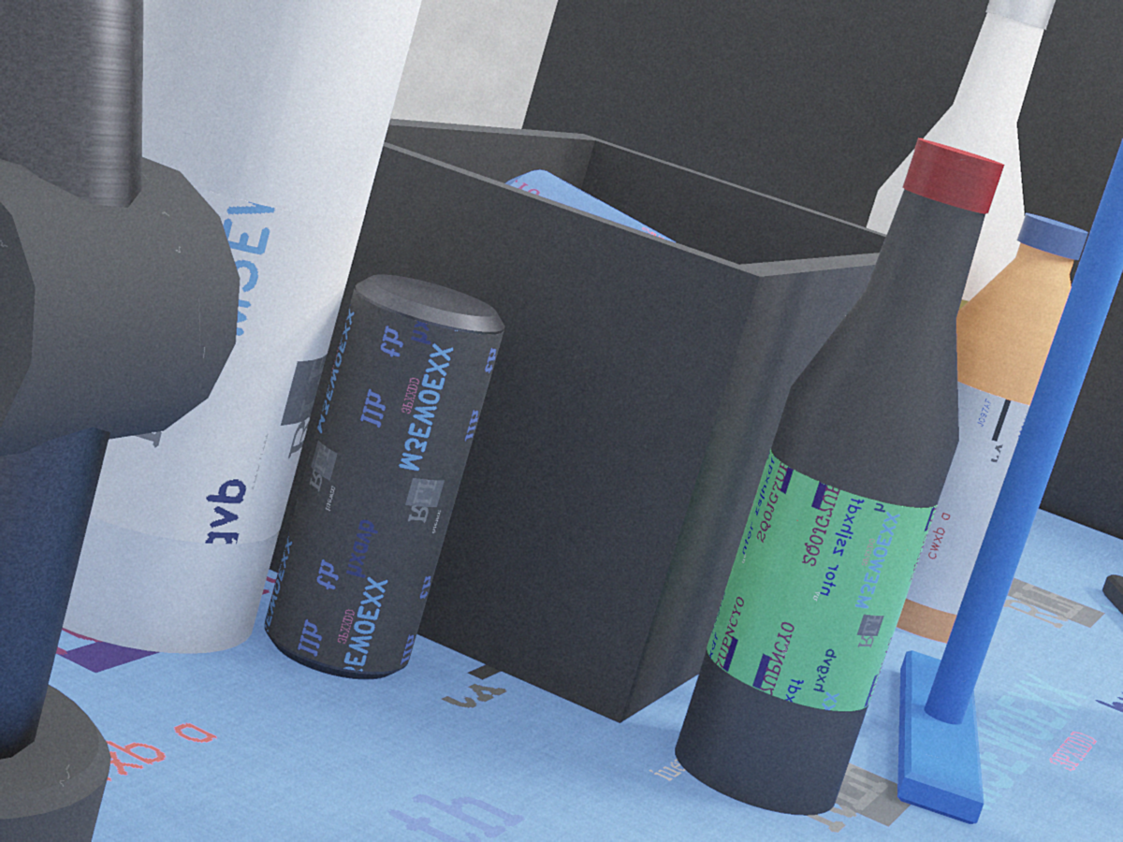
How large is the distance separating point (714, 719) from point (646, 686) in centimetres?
5.3

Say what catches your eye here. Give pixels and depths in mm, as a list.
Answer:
- can (382, 476): 696 mm

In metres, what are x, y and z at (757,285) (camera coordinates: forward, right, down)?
(0.713, 0.067, -0.047)

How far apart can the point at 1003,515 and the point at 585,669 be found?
0.586 ft

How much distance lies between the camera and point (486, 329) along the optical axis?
695 millimetres

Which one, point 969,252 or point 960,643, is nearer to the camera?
point 969,252

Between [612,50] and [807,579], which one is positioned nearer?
[807,579]

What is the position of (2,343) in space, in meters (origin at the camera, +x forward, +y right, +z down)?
(0.448, -0.121, -0.017)

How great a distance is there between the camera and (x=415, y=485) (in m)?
0.699

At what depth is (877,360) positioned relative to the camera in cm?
68.5

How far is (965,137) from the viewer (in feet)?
3.299

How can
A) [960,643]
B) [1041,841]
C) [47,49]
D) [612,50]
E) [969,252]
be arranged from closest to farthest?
[47,49] → [969,252] → [1041,841] → [960,643] → [612,50]

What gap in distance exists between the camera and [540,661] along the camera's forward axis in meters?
0.759

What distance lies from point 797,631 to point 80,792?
27.5 centimetres

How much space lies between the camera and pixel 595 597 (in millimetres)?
748

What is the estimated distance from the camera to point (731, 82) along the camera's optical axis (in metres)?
1.416

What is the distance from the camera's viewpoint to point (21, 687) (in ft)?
1.646

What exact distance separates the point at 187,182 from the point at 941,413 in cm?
28.5
